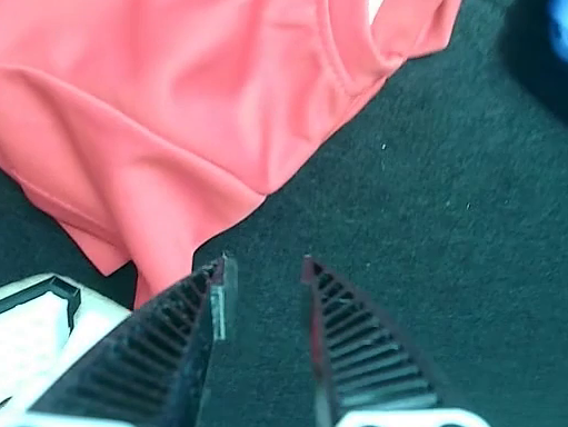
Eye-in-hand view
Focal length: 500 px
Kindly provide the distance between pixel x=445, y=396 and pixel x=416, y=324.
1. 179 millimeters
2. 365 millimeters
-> 1. 179 millimeters
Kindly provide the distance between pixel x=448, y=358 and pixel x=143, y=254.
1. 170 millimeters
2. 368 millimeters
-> 1. 170 millimeters
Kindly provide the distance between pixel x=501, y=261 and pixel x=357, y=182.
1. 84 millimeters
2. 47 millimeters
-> 1. 84 millimeters
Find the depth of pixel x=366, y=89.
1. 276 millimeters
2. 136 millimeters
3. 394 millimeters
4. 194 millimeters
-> 4. 194 millimeters
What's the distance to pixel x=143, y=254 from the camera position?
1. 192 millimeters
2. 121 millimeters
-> 1. 192 millimeters
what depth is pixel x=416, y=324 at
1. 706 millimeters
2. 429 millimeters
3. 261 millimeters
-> 3. 261 millimeters
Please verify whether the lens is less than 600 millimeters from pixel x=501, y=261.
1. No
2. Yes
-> 2. Yes
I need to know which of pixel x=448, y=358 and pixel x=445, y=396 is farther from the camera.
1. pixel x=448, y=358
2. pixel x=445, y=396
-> 1. pixel x=448, y=358
